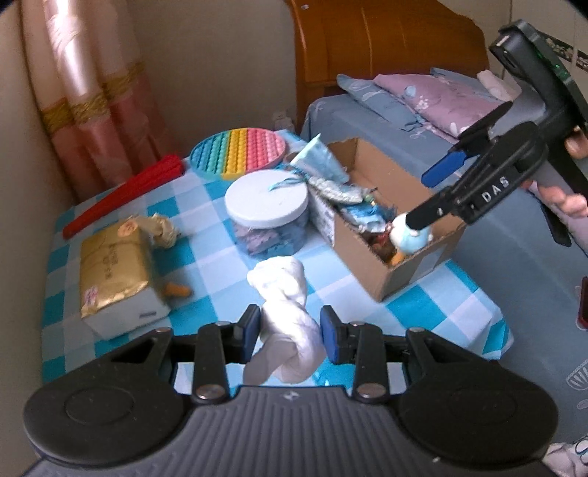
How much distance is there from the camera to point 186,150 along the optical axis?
1162 millimetres

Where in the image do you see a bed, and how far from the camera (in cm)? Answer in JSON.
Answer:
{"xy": [515, 235], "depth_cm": 50.3}

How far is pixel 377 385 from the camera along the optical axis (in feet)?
0.20

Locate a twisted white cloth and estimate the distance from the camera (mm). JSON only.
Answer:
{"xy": [285, 312], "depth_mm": 141}

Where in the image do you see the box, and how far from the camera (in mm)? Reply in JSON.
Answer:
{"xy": [401, 268], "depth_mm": 254}

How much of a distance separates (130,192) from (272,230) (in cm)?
32.0

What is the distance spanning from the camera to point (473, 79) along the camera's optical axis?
1164 mm

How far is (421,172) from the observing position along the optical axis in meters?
0.71

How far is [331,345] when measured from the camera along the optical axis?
0.11 meters

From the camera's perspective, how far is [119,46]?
0.42 m

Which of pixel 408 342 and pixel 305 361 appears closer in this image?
pixel 408 342

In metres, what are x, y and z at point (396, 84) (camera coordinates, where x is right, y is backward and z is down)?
(0.407, -0.869, -0.630)

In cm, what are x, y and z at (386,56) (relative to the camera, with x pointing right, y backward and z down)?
(48.0, -108.5, -96.9)

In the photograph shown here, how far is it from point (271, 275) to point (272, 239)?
0.493 ft

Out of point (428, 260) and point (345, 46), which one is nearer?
point (428, 260)

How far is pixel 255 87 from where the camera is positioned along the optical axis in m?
1.12

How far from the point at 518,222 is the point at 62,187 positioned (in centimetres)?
116.2

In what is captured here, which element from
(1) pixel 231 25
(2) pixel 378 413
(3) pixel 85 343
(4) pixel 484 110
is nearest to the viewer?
(2) pixel 378 413

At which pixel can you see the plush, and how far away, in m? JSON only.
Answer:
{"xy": [408, 237], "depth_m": 0.282}

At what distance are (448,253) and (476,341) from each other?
117 mm

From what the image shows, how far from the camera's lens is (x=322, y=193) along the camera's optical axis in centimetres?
34.6
